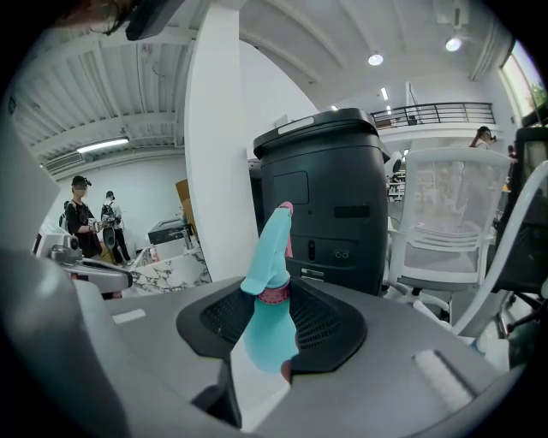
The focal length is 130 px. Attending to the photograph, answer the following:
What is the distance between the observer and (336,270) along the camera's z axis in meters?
0.448

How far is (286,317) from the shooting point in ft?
0.320

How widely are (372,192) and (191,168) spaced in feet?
2.035

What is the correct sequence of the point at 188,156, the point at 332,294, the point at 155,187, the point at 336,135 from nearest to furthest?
1. the point at 332,294
2. the point at 336,135
3. the point at 188,156
4. the point at 155,187

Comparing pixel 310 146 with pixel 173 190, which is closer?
pixel 310 146

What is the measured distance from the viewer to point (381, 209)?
1.202ft

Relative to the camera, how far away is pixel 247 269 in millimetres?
574

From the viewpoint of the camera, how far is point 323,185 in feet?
1.393

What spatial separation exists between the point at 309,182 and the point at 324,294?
427 millimetres

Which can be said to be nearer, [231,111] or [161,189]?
[231,111]

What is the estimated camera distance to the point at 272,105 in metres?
1.592

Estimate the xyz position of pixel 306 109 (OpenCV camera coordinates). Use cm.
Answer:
(62.2, -211.5, 210.1)

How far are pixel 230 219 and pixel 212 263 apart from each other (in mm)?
192

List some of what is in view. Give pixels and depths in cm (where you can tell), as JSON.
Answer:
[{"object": "white mesh chair", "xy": [444, 223]}, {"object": "teal spray bottle", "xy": [267, 334], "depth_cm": 9.9}, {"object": "black bin", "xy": [330, 198], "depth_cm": 42.1}, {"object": "white pillar", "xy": [214, 170], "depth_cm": 45.2}]

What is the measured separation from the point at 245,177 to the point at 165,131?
3.547 metres

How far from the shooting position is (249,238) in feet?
1.889

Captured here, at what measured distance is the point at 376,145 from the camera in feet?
1.114

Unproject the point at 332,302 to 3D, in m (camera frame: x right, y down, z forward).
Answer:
(0.031, 0.046, 0.058)
